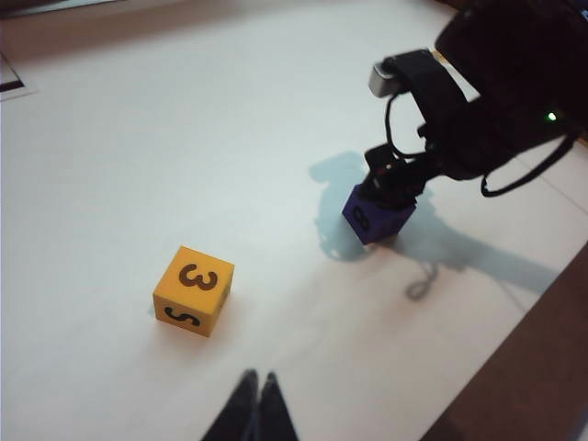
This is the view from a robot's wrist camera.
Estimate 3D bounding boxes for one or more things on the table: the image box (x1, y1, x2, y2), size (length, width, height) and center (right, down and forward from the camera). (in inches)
yellow cube: [153, 246, 234, 336]; [2.1, 2.1, 2.0]; [-3.4, 2.6, 14.6] in

